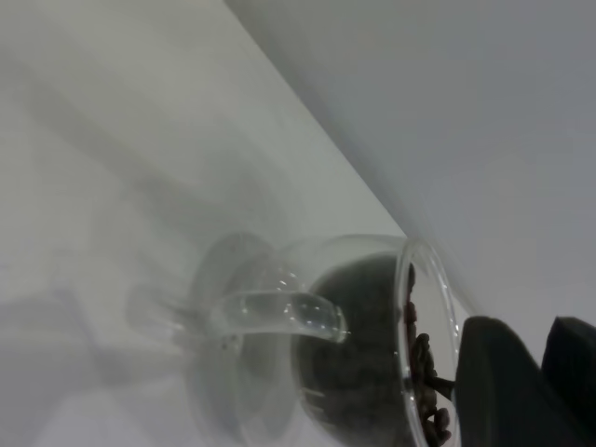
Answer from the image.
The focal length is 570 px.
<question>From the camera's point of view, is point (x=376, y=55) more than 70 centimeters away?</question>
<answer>no</answer>
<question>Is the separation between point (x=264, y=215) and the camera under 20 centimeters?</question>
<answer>no</answer>
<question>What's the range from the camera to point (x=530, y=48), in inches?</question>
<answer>12.4 inches</answer>
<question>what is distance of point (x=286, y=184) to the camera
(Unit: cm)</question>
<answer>30.1 centimeters</answer>
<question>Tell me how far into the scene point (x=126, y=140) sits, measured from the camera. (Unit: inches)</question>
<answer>7.9 inches</answer>
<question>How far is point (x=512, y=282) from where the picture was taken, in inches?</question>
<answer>23.0 inches</answer>
